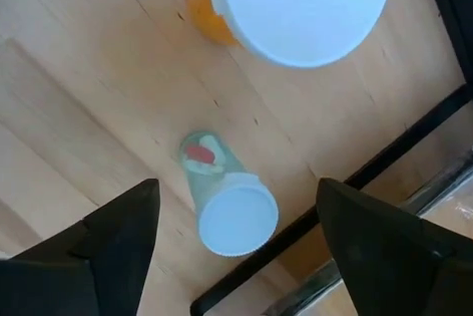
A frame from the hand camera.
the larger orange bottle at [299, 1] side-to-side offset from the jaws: Right: 12 mm.
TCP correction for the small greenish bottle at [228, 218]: Left: 3 mm, down: 3 mm.
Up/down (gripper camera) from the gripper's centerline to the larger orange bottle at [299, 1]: Up.
